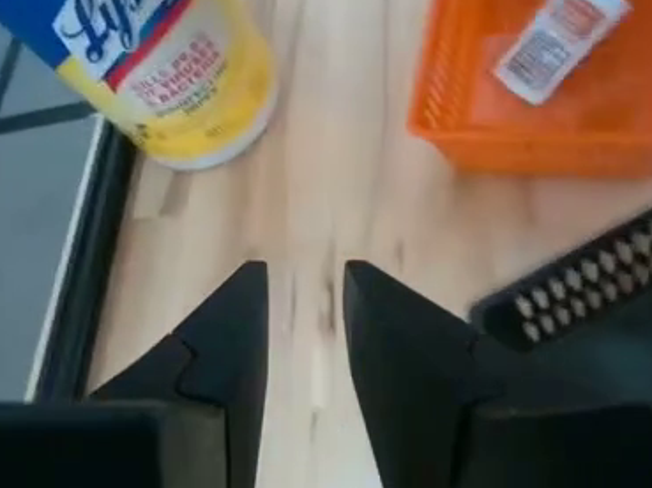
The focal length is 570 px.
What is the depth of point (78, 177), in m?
1.74
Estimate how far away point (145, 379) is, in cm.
6.3
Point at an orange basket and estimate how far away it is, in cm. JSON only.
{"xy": [635, 106], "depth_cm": 27.5}
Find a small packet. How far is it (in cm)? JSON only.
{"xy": [583, 9], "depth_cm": 28.3}
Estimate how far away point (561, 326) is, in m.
0.24
